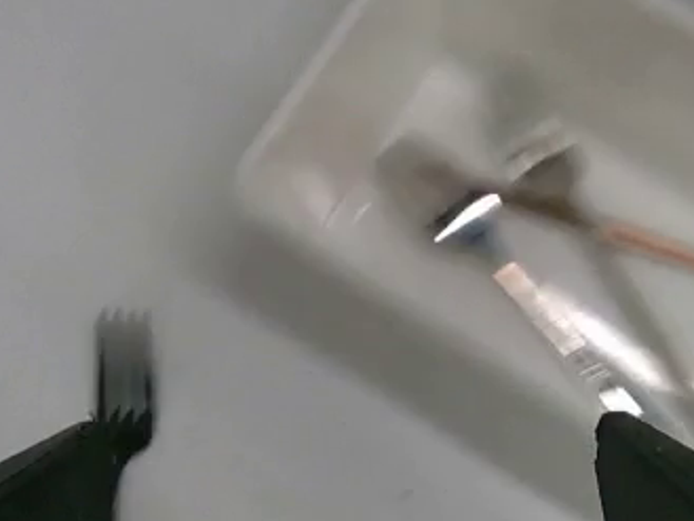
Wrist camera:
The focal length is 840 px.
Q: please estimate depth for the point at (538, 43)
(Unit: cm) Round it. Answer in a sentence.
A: That's 34 cm.
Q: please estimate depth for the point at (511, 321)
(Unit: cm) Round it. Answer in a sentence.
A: That's 36 cm.
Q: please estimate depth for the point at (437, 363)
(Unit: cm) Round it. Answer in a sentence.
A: That's 36 cm.
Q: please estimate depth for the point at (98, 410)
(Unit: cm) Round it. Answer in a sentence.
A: That's 37 cm.
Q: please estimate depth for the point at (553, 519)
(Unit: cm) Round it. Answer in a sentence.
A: That's 34 cm.
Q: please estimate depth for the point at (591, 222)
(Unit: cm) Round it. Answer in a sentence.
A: That's 37 cm.
